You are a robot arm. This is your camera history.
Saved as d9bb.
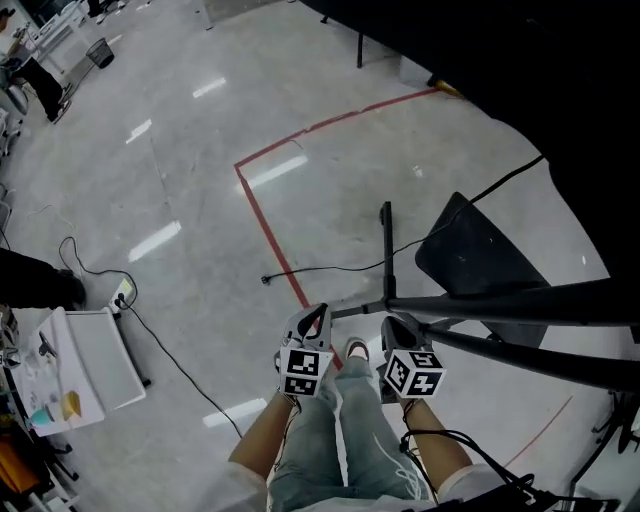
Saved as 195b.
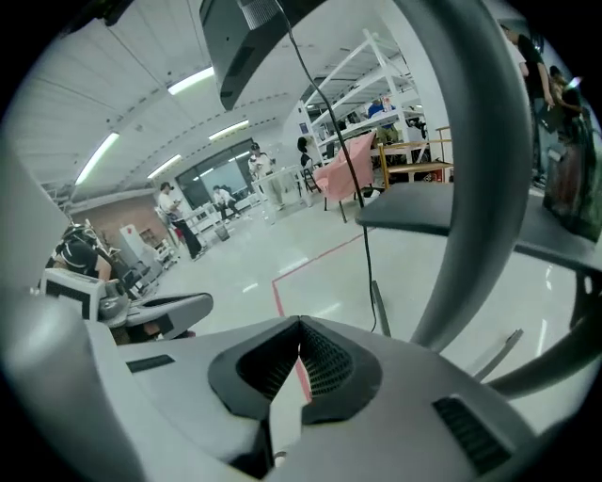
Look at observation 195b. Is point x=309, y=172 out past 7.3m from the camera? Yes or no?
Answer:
No
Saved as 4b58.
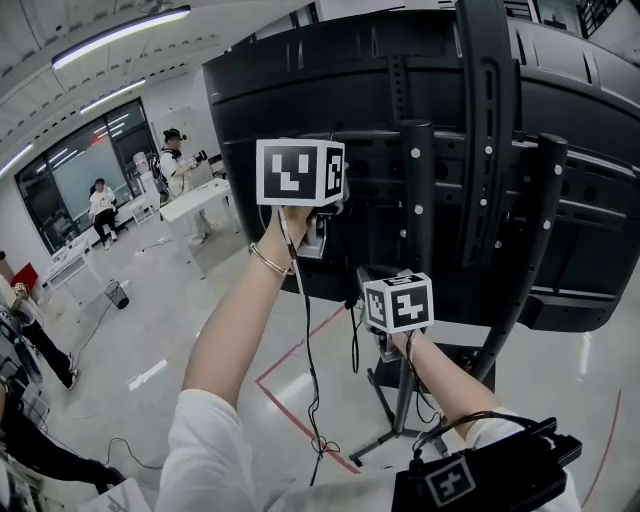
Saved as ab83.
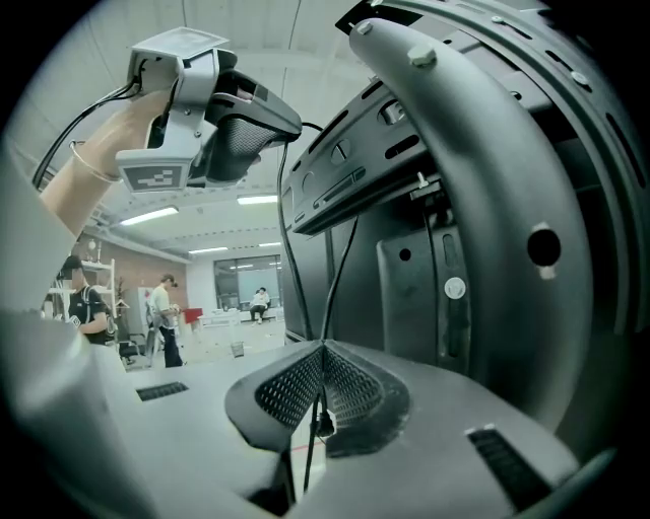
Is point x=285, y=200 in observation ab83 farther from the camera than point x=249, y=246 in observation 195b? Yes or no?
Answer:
No
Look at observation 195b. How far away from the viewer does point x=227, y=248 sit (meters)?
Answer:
About 2.29m
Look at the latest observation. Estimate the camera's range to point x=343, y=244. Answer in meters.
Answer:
About 0.26m
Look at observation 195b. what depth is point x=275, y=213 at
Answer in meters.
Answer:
About 2.96m
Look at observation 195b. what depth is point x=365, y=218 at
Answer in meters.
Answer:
About 0.17m
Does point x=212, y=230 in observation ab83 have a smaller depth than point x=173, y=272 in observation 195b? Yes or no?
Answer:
No
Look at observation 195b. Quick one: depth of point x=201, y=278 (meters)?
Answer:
About 1.69m
